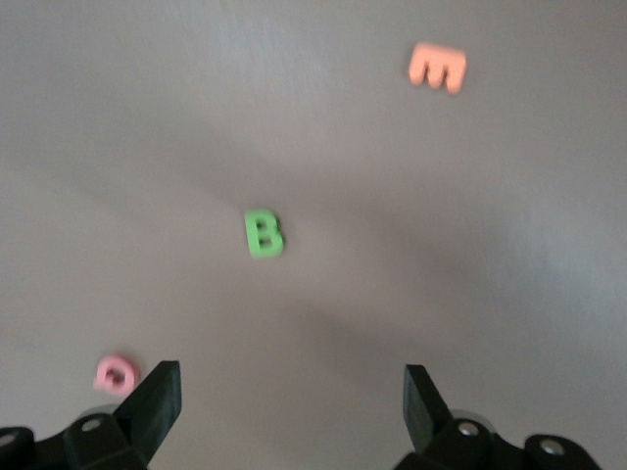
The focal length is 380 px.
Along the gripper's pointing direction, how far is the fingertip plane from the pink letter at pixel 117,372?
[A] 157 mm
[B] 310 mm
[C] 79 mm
A
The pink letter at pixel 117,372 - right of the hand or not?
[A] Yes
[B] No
B
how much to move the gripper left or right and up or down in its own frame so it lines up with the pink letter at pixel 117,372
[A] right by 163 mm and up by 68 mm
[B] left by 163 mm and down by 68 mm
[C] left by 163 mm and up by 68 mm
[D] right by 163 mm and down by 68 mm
B
